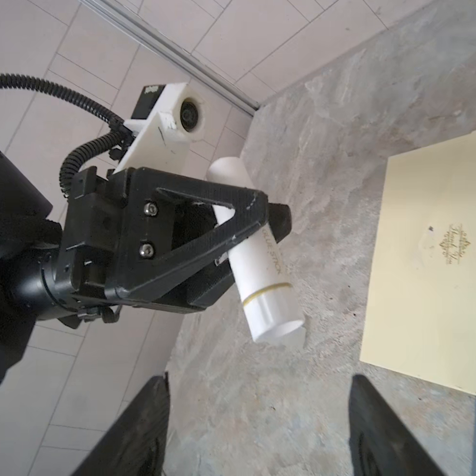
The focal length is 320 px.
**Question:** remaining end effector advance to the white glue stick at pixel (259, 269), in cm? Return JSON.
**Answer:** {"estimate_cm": 5.7}

